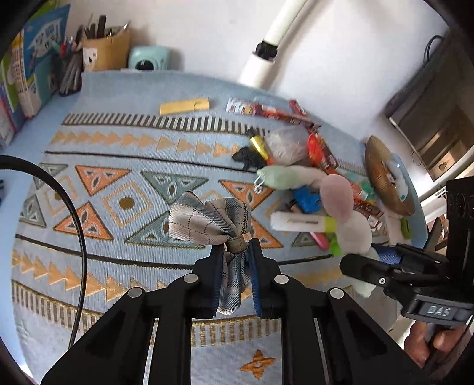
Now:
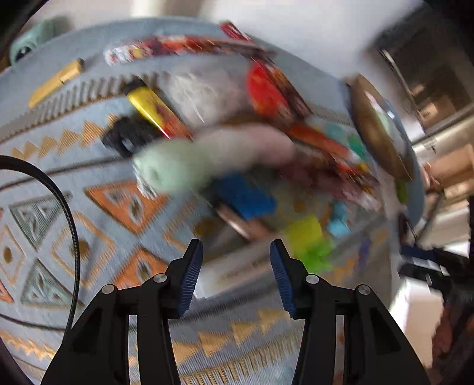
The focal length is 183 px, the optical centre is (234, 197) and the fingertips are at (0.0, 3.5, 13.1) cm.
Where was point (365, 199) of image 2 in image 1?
[370, 218]
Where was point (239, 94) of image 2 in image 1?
[301, 149]
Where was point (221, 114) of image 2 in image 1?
[292, 158]
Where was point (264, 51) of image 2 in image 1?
[315, 125]
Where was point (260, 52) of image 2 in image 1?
[313, 125]
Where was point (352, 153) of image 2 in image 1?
[364, 193]
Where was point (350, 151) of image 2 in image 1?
[362, 191]
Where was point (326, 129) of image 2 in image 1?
[347, 176]
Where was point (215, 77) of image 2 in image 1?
[291, 137]
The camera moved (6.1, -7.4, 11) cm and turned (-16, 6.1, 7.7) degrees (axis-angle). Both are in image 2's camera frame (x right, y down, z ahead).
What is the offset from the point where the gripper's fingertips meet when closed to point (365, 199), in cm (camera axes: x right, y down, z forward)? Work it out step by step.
In image 1: (370, 218)
Lens distortion: large, but it mostly cancels out here
Without the rotation = (370, 218) rotated by (16, -6.1, -7.7) degrees = (342, 151)
Shift in y = 151 - 199 = -48 px
Pixels from centre = 151 - 197 = -46 px
Depth = (focal length × move down - pixels from centre × move ahead) / shift = (183 × (-7.4) - (-46) × 11) / (-48) = (-1354.2 - (-506)) / (-48) = -848.2 / (-48) = 17.7 cm
Right of the camera ≈ 15.5 cm
Down from the camera ≈ 0.3 cm
Offset = (right, down, depth) - fingertips = (15.5, 0.3, 17.7) - (0.0, 3.5, 13.1) = (15.5, -3.2, 4.6) cm
If I closed now, would that point be between the fingertips? no
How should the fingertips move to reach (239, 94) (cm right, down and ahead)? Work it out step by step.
In image 1: (301, 149)
Lens distortion: too large to triangulate
Depth ≈ 14.5 cm
Right of the camera ≈ 0.4 cm
Down from the camera ≈ -9.2 cm
Offset = (right, down, depth) - fingertips = (0.4, -9.2, 14.5) - (0.0, 3.5, 13.1) = (0.4, -12.7, 1.4) cm
If I closed now, would that point be between the fingertips? no
